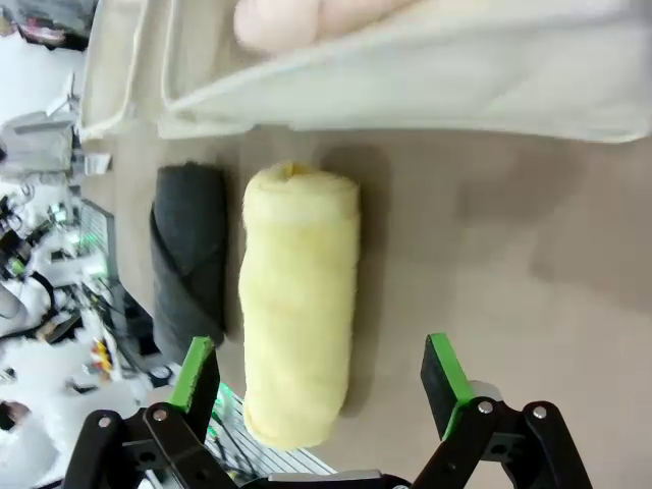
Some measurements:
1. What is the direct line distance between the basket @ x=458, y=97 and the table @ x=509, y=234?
3.6 inches.
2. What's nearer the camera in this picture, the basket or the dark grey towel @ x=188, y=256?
The basket.
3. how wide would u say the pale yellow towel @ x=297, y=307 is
3.2 inches.
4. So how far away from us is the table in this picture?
7.5 inches.
